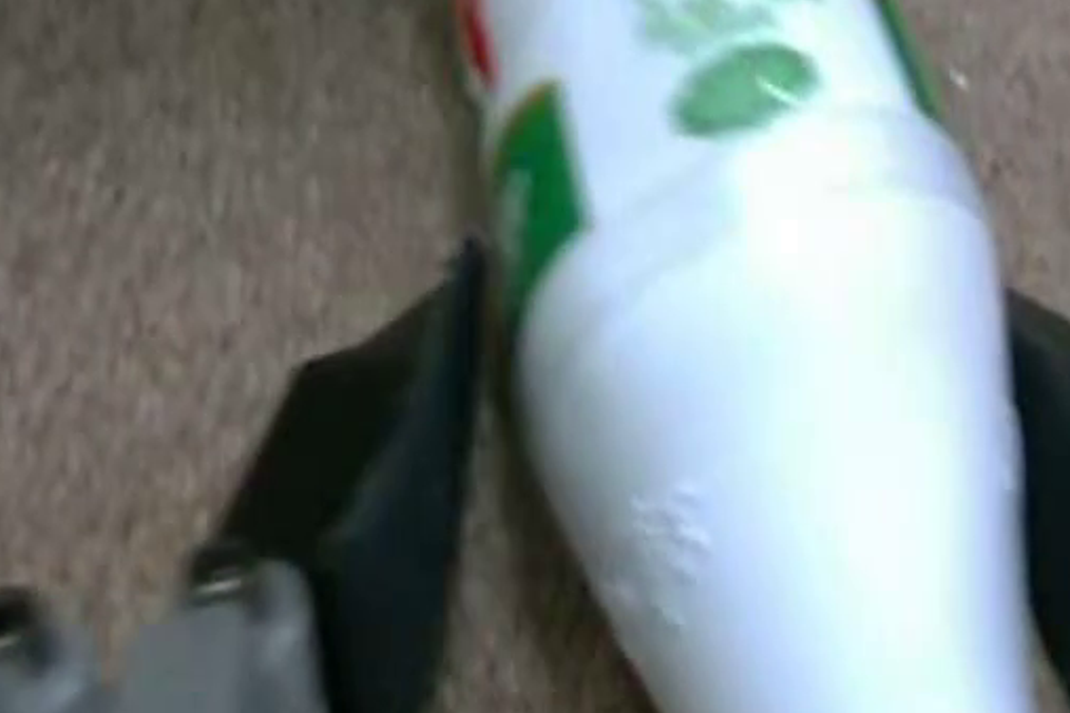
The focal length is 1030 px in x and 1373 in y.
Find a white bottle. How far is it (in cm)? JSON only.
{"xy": [754, 300], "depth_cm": 9.6}
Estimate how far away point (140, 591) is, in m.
0.11
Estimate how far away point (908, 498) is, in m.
0.10
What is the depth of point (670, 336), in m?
0.10
